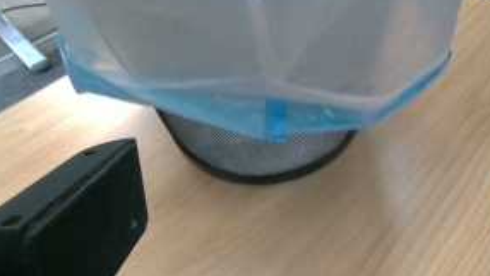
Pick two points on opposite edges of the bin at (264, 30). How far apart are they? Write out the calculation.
Actual span ≈ 21.8 cm
Edges: (65, 66), (446, 66)
Span in pixels = 446 − 65 = 381 px
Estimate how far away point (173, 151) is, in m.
0.339
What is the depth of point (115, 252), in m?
0.083
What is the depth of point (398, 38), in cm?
17.2
